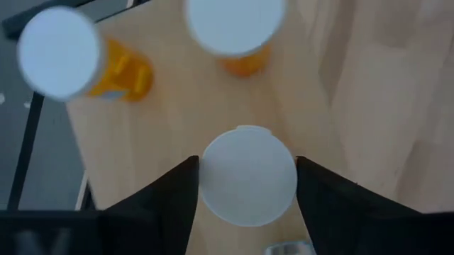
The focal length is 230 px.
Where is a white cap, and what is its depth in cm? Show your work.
Position in the image: (248, 167)
Opposite edges: (248, 126), (248, 226)
Size in the image = 226 - 126 = 100 px
Real size ≈ 4.2 cm
Distance = focal length * real size / size in the image = 230 * 4.2 / 100 = 9.7 cm
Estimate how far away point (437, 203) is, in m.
0.285
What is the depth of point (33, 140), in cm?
132.1
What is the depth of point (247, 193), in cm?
9.7
